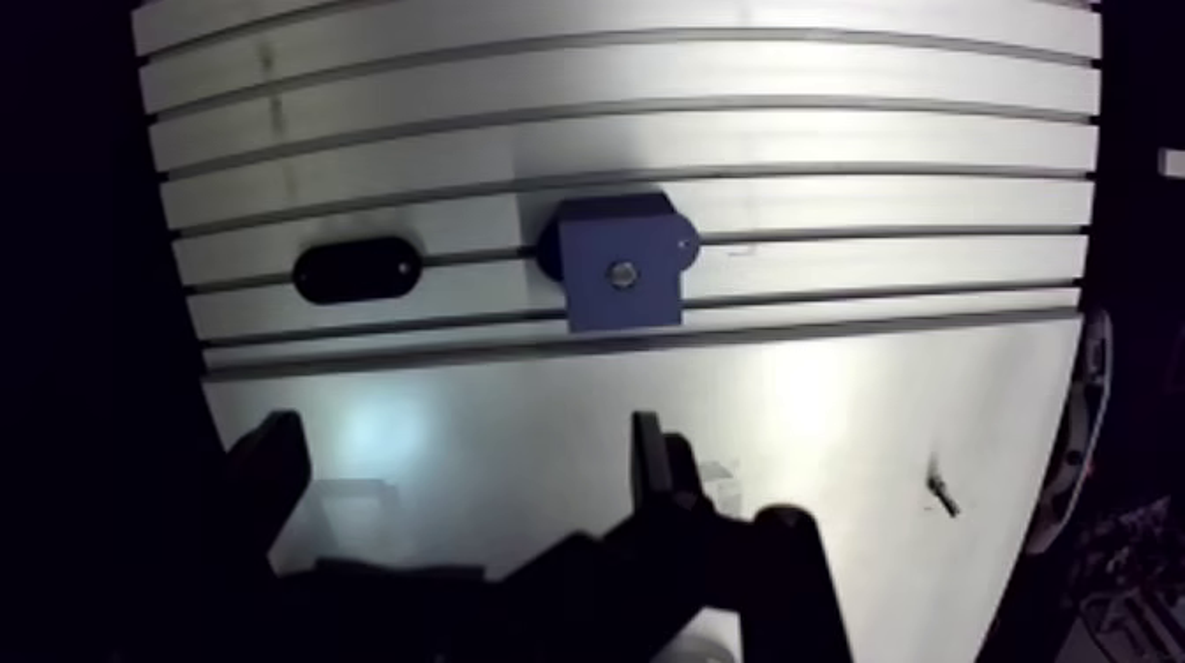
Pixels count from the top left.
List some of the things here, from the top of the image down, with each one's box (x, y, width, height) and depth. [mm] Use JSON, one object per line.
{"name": "blue block", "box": [554, 194, 146, 138], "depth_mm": 421}
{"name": "black oval plate", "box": [291, 238, 132, 67], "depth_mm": 483}

